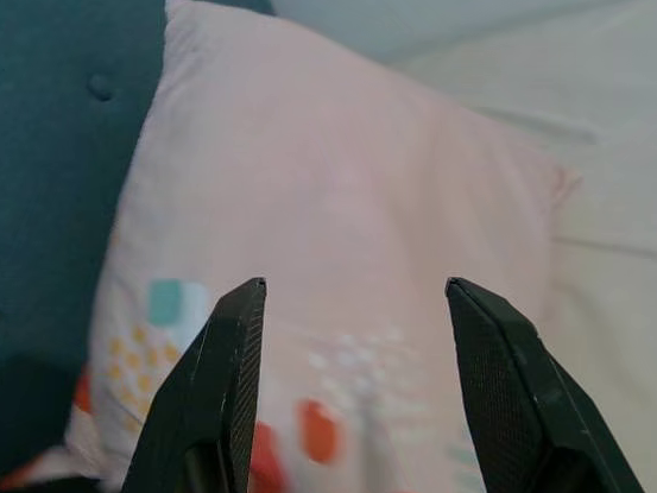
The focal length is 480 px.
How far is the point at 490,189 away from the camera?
1.282ft

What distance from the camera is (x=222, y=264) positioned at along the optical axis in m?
0.252

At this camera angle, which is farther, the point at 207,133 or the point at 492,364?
the point at 207,133

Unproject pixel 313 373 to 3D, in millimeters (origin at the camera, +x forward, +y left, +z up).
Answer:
(239, 8, -63)

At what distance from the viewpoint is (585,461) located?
6.8cm

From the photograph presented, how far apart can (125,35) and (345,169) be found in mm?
264

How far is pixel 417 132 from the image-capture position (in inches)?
13.68

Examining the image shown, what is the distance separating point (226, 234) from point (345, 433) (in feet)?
0.392

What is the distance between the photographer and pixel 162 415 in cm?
7.2

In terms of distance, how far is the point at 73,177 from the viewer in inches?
13.49

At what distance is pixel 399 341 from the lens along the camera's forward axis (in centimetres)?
26.6

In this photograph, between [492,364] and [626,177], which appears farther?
[626,177]

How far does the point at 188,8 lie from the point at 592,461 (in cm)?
39.6

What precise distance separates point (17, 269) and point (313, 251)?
19.2cm

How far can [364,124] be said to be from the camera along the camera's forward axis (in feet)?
1.065

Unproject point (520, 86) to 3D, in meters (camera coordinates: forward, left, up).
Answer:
(0.579, -0.234, 0.195)

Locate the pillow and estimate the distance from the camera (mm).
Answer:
(334,191), 289 mm

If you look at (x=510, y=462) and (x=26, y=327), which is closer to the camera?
(x=510, y=462)
